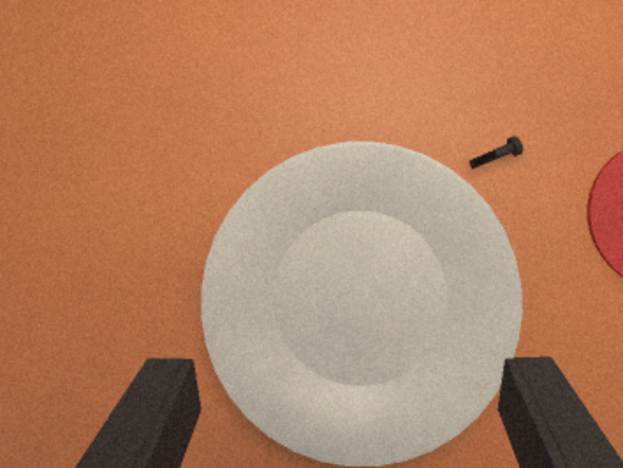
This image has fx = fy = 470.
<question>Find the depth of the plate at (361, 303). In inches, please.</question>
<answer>10.7</answer>
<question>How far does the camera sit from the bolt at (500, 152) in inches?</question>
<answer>10.3</answer>
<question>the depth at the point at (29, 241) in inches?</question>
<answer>11.5</answer>
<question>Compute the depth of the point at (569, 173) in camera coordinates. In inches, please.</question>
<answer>10.5</answer>
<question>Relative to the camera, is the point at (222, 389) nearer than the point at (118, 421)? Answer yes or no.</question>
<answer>No</answer>
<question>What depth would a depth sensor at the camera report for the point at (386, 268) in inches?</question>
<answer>10.7</answer>
